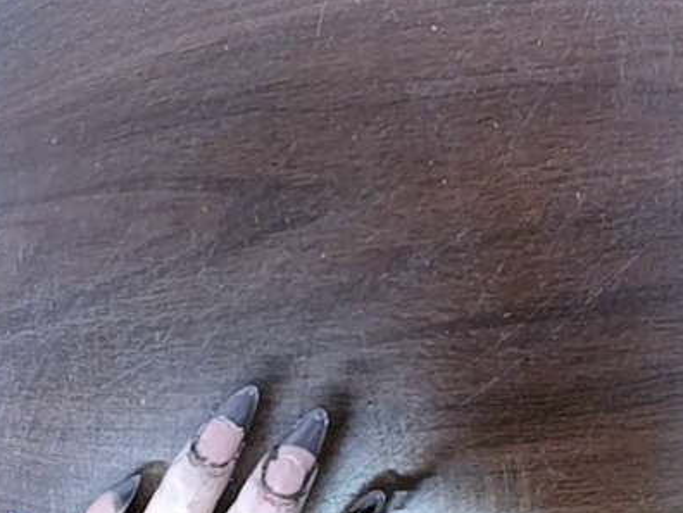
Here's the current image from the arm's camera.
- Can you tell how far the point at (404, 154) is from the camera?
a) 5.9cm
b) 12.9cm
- b)
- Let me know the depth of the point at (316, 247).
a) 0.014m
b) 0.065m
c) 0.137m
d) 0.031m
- c)
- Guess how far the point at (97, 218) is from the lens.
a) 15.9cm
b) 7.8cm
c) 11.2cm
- a)
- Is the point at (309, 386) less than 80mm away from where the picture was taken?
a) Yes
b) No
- b)
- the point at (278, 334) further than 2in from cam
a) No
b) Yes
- b)
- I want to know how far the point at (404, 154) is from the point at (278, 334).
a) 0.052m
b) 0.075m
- a)
